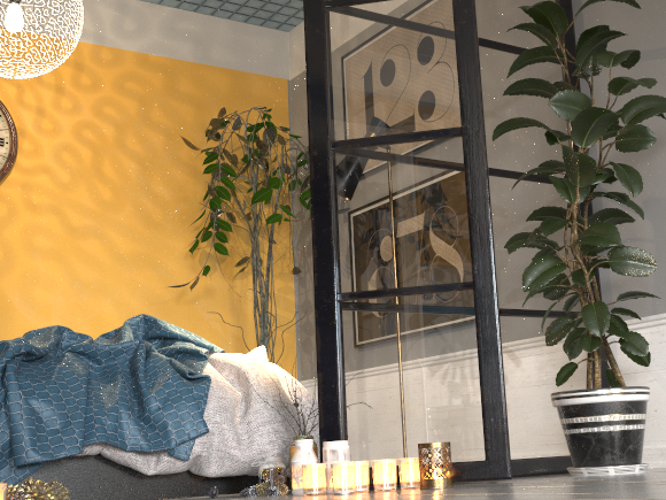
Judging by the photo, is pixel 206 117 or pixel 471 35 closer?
pixel 471 35

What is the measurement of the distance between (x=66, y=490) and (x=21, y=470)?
821 mm

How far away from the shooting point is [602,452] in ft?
11.5

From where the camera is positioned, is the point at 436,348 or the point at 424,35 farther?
the point at 424,35

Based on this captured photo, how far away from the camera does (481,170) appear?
3.51 metres

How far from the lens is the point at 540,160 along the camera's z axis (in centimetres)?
428

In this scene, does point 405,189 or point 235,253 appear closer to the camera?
point 405,189

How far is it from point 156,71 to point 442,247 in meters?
3.43

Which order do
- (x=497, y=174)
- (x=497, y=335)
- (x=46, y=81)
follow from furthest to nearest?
(x=46, y=81) → (x=497, y=174) → (x=497, y=335)

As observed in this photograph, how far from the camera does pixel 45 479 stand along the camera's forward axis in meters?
3.49

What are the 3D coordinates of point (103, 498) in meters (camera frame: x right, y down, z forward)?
(-0.78, 0.85, 3.58)

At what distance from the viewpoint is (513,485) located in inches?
120

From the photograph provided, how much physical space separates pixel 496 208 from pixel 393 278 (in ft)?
2.51

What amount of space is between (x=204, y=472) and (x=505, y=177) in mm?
1665

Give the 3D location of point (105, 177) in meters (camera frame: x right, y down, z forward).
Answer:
(-1.34, -0.43, 6.11)

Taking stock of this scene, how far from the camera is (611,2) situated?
4.35m

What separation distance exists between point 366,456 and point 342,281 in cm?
61

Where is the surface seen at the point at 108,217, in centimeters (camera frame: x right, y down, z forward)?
(-131, -19, 607)

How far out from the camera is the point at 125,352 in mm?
3810

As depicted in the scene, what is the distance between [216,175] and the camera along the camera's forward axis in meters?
5.82

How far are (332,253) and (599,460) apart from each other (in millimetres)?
1181

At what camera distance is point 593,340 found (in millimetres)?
3601

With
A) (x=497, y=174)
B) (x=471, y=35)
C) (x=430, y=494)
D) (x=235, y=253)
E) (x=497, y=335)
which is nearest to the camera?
(x=430, y=494)
